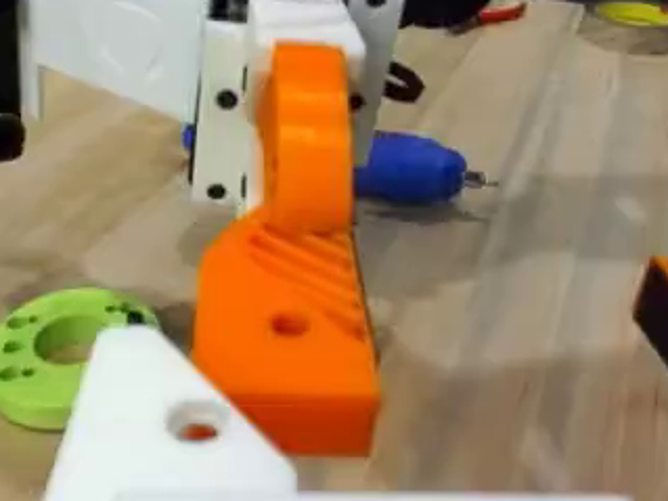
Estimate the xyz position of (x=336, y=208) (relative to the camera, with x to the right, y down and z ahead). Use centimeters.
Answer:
(0.0, -1.1, 19.1)

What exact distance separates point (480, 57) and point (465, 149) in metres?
0.200

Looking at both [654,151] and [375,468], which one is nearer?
[375,468]

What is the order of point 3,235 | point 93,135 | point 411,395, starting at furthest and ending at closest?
point 93,135, point 3,235, point 411,395

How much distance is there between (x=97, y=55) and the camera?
29.9cm

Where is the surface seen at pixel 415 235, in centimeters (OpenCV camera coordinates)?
(5.3, -1.0, 50.6)

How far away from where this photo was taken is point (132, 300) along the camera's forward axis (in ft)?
1.335

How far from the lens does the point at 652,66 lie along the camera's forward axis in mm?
761

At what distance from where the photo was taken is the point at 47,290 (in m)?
0.443

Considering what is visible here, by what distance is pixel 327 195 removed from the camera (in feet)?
0.623

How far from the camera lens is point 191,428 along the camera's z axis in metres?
0.117

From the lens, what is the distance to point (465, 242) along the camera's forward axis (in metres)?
0.501

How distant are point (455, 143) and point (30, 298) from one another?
34.5 centimetres

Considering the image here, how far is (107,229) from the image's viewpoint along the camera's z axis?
49.6 cm

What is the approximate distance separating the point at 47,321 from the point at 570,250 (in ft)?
1.057

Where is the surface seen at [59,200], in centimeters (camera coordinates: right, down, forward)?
(-19.2, -3.5, 52.2)

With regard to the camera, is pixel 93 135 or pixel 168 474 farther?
pixel 93 135

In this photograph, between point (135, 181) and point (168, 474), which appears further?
point (135, 181)

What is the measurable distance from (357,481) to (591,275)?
0.217m

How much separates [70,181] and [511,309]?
1.053 ft

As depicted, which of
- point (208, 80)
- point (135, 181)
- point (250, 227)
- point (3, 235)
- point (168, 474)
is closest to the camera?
point (168, 474)

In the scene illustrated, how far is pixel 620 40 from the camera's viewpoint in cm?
78.5

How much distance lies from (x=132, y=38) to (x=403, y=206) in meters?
0.280
